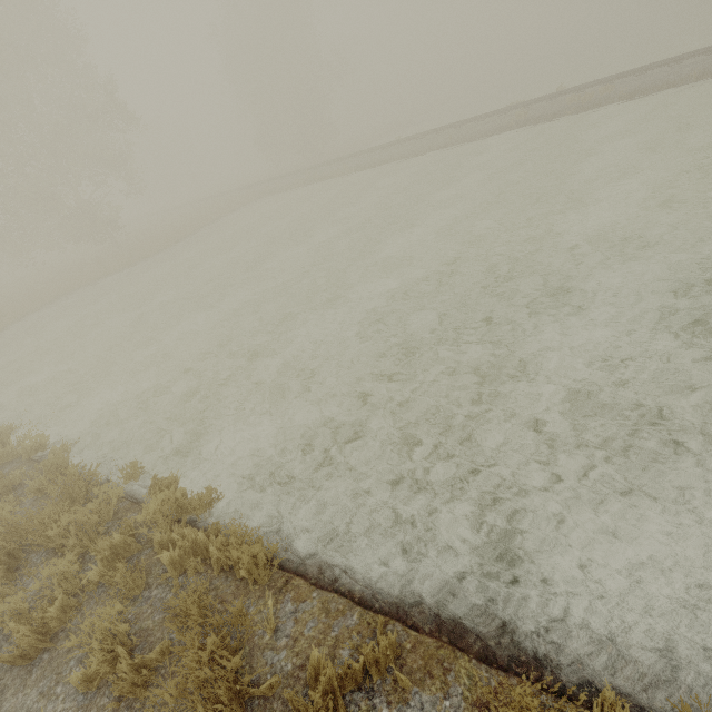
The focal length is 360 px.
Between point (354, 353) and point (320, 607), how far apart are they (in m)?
4.83

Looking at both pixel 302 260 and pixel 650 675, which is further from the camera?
pixel 302 260

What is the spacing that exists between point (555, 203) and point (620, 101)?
1387cm

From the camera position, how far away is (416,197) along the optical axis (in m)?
17.5

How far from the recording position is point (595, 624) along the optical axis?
2893 millimetres

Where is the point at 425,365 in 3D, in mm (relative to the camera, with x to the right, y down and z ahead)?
(1258, 171, 6441)

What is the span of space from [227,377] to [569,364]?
689 cm

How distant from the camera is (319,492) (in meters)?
4.84

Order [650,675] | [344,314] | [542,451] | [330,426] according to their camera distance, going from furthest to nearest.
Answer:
[344,314] > [330,426] > [542,451] > [650,675]

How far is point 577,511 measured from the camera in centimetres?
370

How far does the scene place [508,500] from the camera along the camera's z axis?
4.01 m

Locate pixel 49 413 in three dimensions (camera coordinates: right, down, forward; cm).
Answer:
(-824, 154, 957)

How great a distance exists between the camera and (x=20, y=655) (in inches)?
138

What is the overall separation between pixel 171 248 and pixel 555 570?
89.3 ft

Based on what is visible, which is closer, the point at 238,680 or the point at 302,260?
the point at 238,680

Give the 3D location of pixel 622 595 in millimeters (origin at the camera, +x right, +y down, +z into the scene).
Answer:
(2261, 2035, 3021)

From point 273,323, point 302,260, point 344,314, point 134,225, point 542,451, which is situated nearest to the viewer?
point 542,451

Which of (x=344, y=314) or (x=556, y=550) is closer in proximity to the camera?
(x=556, y=550)

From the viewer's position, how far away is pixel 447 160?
23.1 m

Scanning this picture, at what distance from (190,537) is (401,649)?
2518 millimetres

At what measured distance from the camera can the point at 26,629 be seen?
352cm
